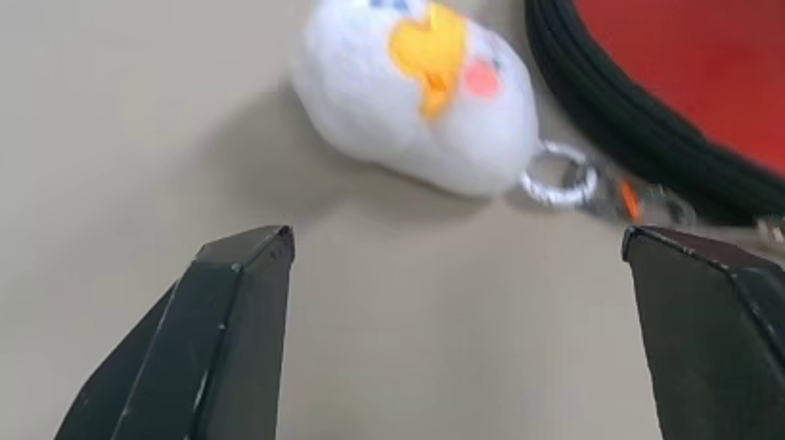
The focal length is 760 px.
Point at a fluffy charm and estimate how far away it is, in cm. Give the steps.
Position in the image: (420, 92)
Endpoints: (305, 30), (537, 146)
Size in the image = √((537 − 305)² + (146 − 30)²) = 259 px
Actual size ≈ 6.4 cm
Distance from the camera = focal length × actual size ÷ size in the image = 760 × 6.4 ÷ 259 = 18.8 cm
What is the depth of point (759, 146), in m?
0.20
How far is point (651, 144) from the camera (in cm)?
19.3
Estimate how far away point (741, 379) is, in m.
0.07
